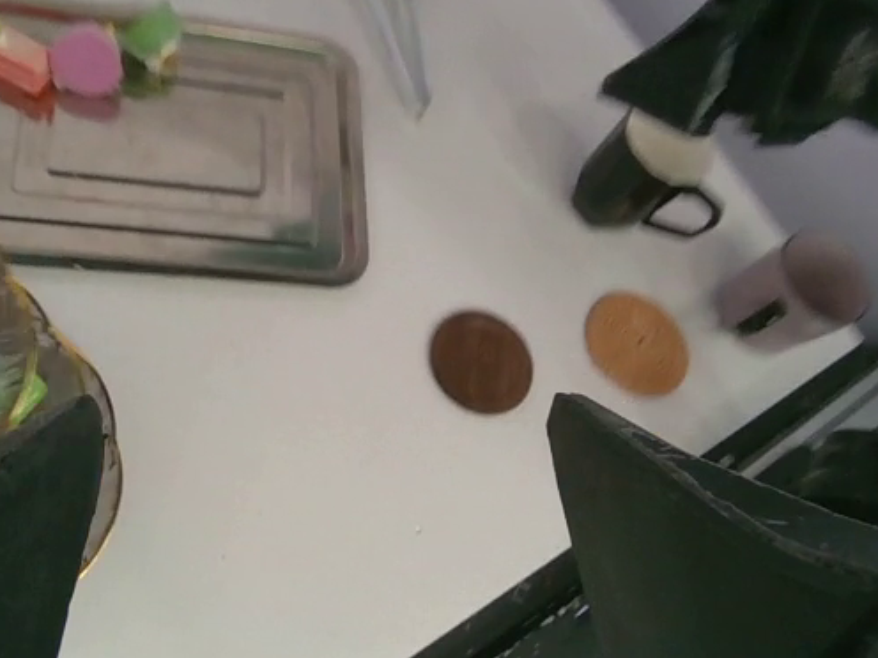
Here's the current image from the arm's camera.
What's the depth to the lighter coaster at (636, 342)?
Around 675 millimetres.

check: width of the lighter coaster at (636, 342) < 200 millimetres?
Yep.

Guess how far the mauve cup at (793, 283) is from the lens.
Around 653 millimetres.

